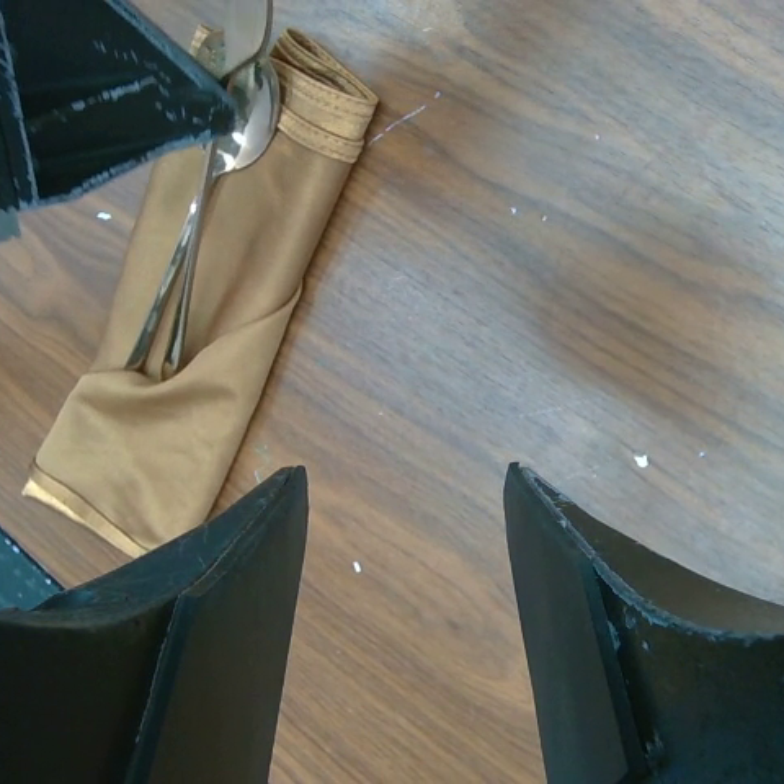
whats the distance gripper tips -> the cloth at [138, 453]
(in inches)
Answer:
About 9.4 in.
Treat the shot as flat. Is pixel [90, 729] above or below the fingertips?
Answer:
Pixel [90, 729] appears below the fingertips in the shot.
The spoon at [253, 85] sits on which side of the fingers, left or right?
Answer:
Left, that's it.
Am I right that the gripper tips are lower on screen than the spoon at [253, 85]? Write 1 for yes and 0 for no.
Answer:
1.
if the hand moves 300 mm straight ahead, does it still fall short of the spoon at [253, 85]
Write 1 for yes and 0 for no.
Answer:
0
